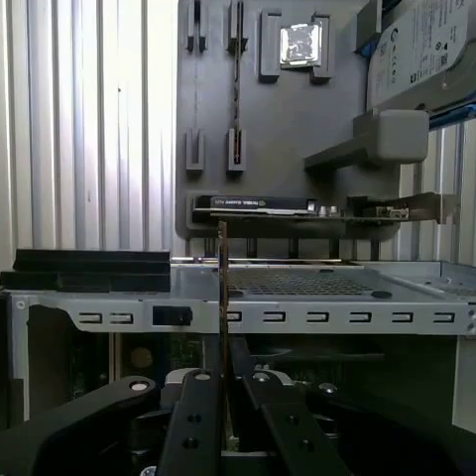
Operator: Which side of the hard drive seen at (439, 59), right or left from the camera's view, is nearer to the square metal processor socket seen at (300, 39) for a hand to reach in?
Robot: left
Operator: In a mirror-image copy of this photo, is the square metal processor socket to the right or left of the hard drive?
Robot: right
